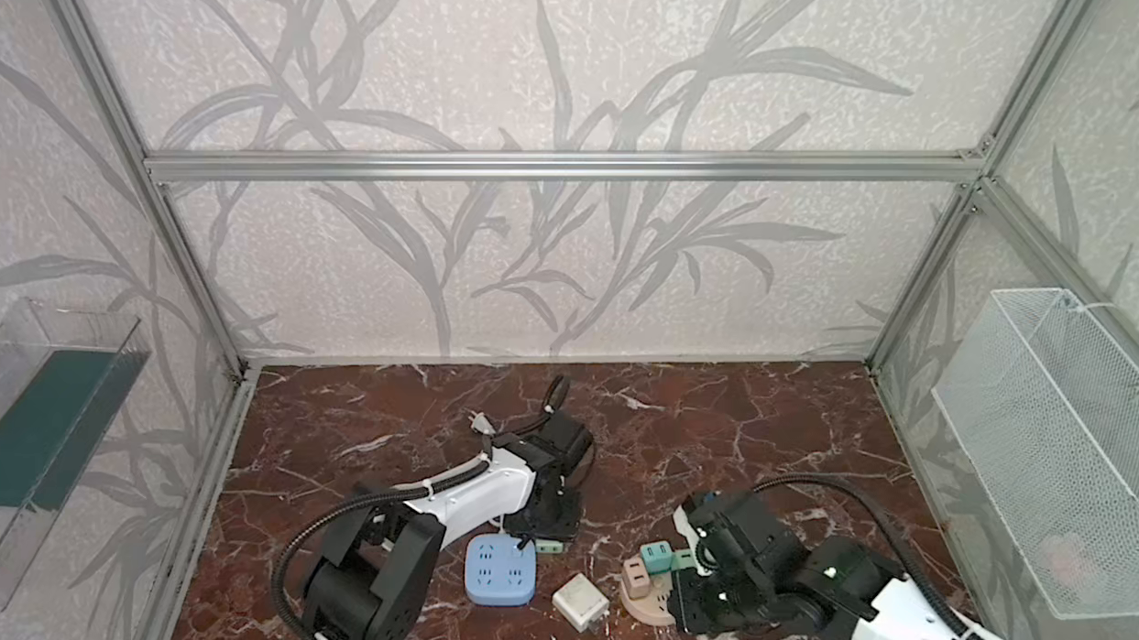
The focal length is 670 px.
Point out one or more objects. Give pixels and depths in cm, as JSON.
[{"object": "white plug adapter", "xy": [579, 599], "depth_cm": 91.5}]
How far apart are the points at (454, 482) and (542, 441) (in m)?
0.214
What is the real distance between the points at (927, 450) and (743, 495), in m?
0.744
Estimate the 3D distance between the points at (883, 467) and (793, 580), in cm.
66.8
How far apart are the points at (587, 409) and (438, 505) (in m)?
0.606
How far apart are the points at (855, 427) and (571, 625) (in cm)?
61.5
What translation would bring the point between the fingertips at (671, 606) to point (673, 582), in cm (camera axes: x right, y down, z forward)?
-1.6, -5.0, -9.1
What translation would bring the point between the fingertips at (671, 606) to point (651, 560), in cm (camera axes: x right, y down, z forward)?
-0.2, -2.9, 12.0
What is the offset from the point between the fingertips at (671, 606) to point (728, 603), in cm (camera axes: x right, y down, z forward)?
2.6, -4.0, -13.6
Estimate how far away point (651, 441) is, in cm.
113.3
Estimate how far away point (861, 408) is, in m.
1.180
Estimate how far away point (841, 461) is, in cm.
110.5
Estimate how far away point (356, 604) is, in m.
0.555
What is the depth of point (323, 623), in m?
0.595
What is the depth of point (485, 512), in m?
0.664
